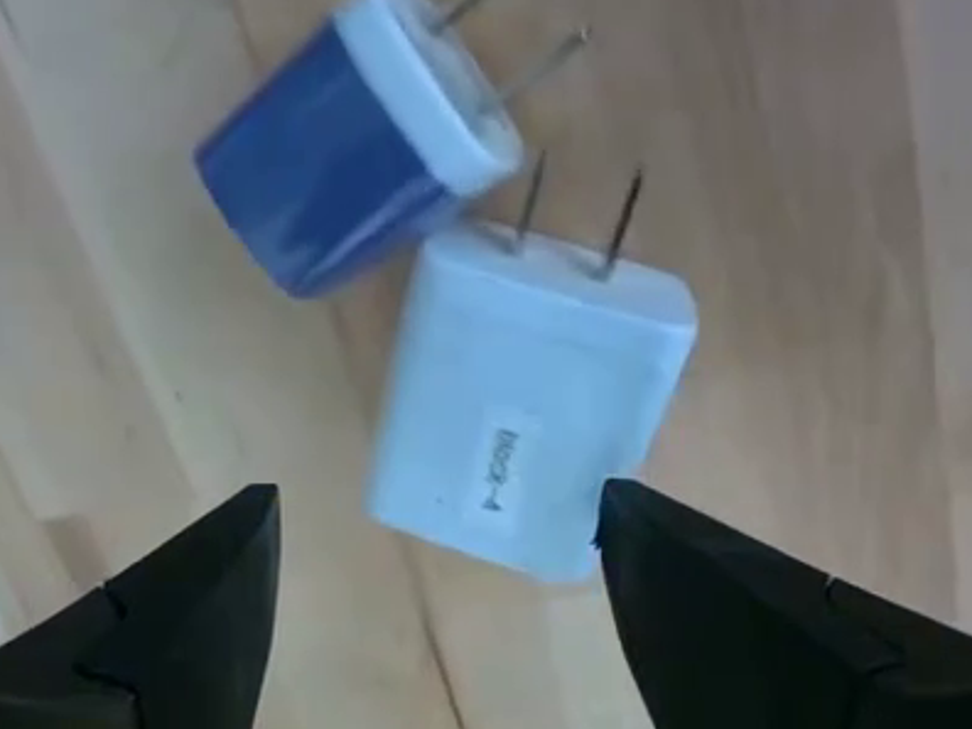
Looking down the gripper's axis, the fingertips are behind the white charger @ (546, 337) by 0.7 cm.
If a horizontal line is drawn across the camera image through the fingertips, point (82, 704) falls below it.
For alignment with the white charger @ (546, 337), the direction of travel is right.
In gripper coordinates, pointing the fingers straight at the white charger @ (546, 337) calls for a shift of 1.1 cm to the right and 2.5 cm up.
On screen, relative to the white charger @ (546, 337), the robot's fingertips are lower.
